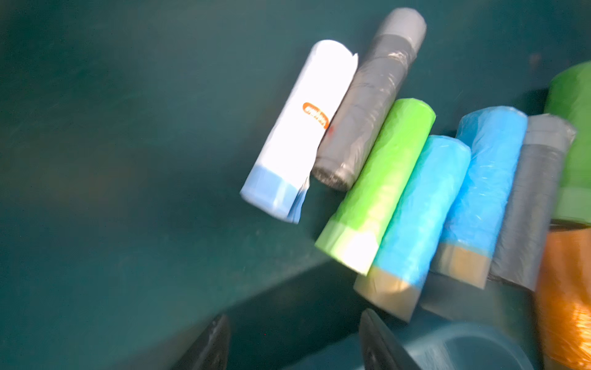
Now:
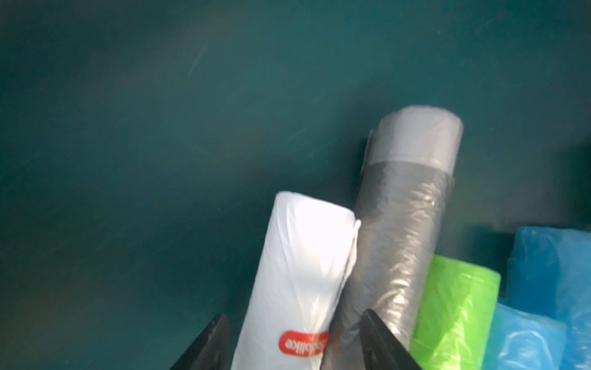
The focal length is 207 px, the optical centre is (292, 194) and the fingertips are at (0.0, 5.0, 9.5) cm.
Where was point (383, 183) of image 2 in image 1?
[376, 47]
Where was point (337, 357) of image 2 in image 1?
[330, 139]
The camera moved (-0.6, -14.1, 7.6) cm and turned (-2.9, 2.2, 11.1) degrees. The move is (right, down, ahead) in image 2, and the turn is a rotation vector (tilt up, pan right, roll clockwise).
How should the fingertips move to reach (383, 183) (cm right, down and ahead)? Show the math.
Same point in image 1: (376, 47)
Lens distortion: small, but non-square pixels can throw off triangulation
Estimated depth ≈ 10.9 cm
Right of the camera = (x - centre x) × depth / focal length = (383 - 292) × 10.9 / 207 = 4.8 cm
Down from the camera = (y - centre y) × depth / focal length = (183 - 194) × 10.9 / 207 = -0.6 cm
Offset = (right, down, depth) - fingertips = (4.8, -0.6, 10.9) - (0.0, 5.0, 9.5) = (4.8, -5.6, 1.4) cm
If I closed now, would that point be between the fingertips? no
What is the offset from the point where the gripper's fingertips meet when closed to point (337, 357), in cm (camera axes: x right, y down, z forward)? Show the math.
Same point in image 1: (330, 139)
Lens distortion: small
Corrected for the turn = (330, 139) rotated by (2.9, -2.2, -11.1) degrees = (310, 122)
Parallax in y = 122 - 357 = -235 px
Pixels from centre = 122 - 194 = -72 px
Depth = (focal length × move down - pixels from centre × move ahead) / parallax = (207 × (-14.1) - (-72) × 7.6) / (-235) = (-2918.7 - (-547.2)) / (-235) = -2371.5 / (-235) = 10.1 cm
Right of the camera ≈ 2.2 cm
Down from the camera ≈ 7.4 cm
Offset = (right, down, depth) - fingertips = (2.2, 7.4, 10.1) - (0.0, 5.0, 9.5) = (2.2, 2.4, 0.6) cm
If I closed now, would that point be between the fingertips? no
